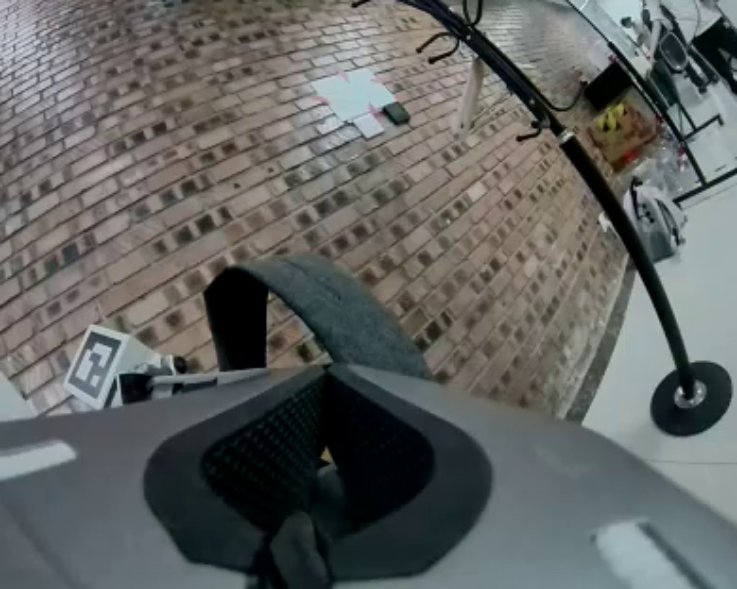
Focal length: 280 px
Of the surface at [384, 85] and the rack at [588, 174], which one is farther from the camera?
The surface at [384, 85].
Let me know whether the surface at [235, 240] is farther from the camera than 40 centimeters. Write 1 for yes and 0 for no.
1
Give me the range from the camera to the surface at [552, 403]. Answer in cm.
About 99.1 centimeters.
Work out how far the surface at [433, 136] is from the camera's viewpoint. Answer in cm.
About 97.7 centimeters.
